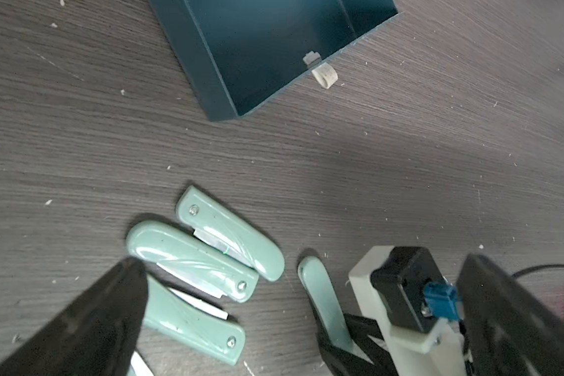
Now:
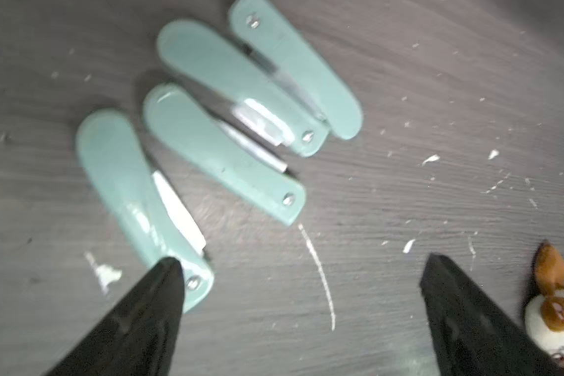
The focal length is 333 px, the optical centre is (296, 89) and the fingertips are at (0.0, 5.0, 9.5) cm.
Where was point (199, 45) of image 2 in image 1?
[155, 237]
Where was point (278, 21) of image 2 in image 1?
[212, 205]
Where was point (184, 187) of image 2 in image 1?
[147, 349]
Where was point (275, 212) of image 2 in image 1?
[222, 355]
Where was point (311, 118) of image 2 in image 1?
[243, 271]
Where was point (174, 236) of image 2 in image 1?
out of view
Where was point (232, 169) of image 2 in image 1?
[184, 326]
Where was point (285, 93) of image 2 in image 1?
[221, 256]
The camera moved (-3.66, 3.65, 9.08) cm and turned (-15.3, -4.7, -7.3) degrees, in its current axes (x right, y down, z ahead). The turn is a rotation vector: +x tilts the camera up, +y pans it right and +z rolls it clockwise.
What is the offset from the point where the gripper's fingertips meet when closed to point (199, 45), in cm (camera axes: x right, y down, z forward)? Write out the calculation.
Match in image 1: (155, 237)
Lens distortion: small, but non-square pixels can throw off triangulation
Estimated depth ≈ 14.8 cm
Right of the camera ≈ -4.3 cm
Down from the camera ≈ -1.8 cm
From the fingertips = (right, down, depth) − fingertips = (-4.3, -1.8, 14.8) − (0.0, 5.0, 9.5) = (-4.3, -6.8, 5.3) cm
Is that point where the fingertips would close? no
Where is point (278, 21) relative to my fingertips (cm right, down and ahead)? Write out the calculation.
Match in image 1: (212, 205)
Lens distortion: small, but non-square pixels can throw off triangulation
Estimated depth ≈ 16.6 cm
Right of the camera ≈ -0.9 cm
Down from the camera ≈ -3.2 cm
From the fingertips = (right, down, depth) − fingertips = (-0.9, -3.2, 16.6) − (0.0, 5.0, 9.5) = (-0.9, -8.2, 7.1) cm
Is that point where the fingertips would close? no
